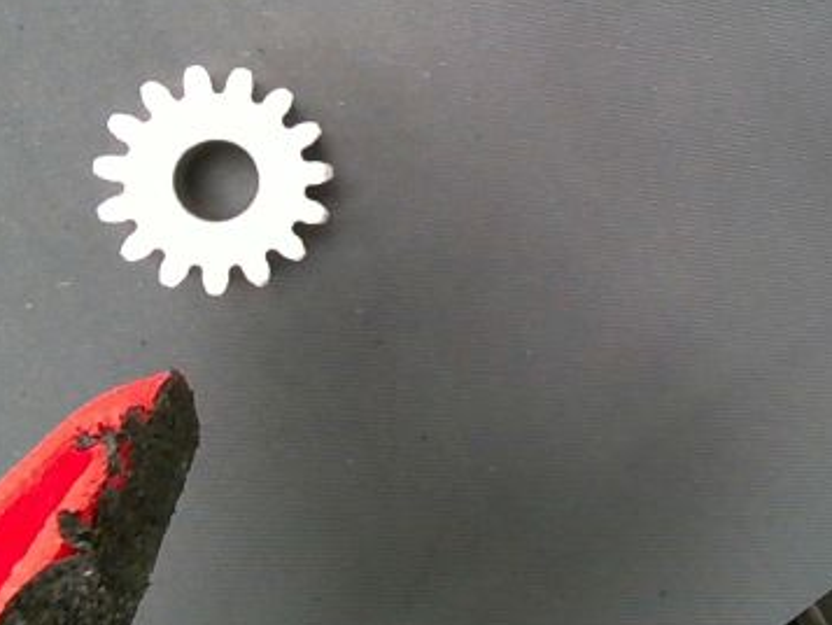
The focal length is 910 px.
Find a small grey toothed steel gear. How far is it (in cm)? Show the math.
Pixel: (210, 115)
Edge pixels: (102, 218), (303, 151)
Span in the image = √((303 - 102)² + (218 - 151)²) = 212 px
Real span ≈ 3.7 cm
Depth = focal length × real span / span in the image = 910 × 3.7 / 212 = 15.9 cm
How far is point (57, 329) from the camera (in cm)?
17.9
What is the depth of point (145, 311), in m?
0.183
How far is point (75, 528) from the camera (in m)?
0.075
